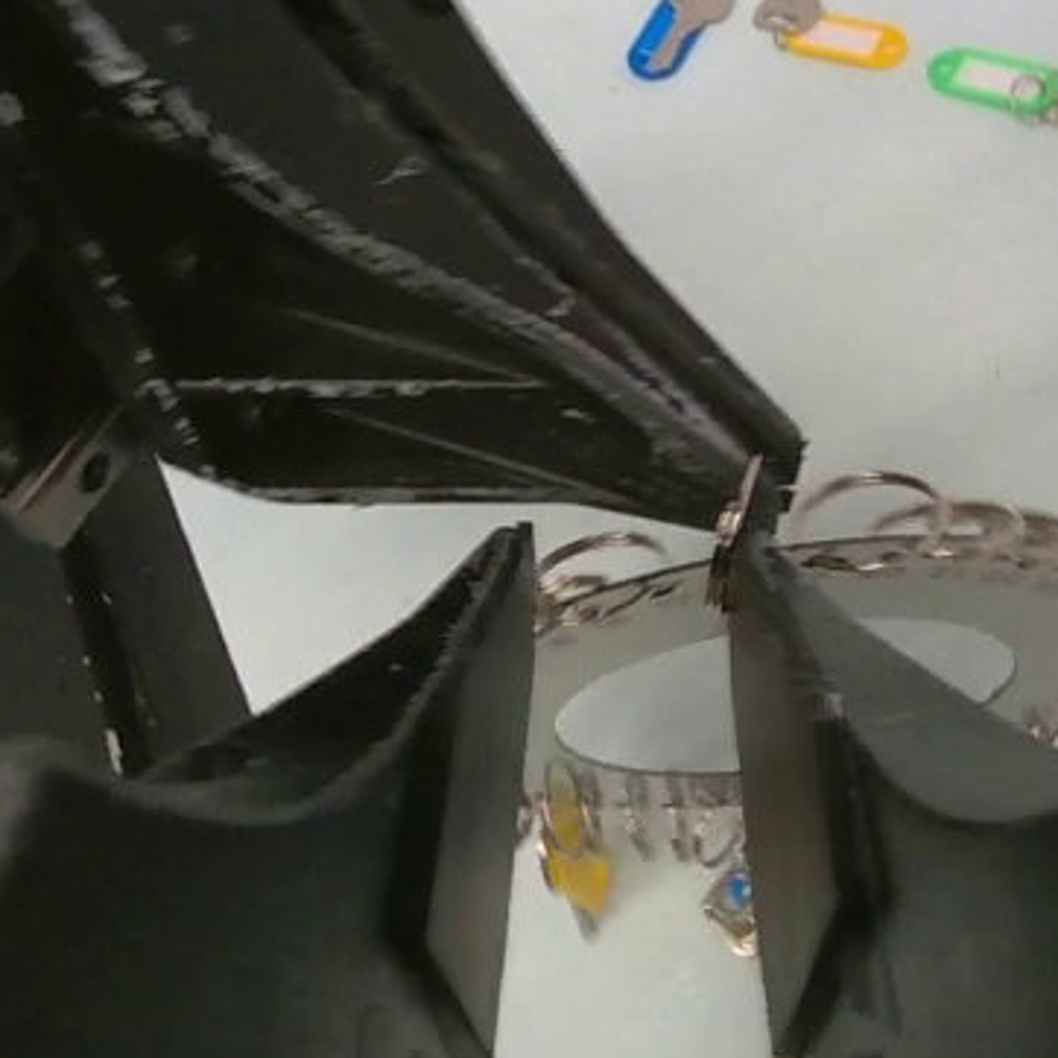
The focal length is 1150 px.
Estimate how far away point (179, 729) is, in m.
0.36
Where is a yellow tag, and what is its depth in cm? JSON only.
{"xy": [843, 39], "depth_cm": 44.1}
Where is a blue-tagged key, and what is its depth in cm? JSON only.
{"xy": [699, 1], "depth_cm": 46.4}
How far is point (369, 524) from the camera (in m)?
0.38
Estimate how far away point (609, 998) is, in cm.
29.7
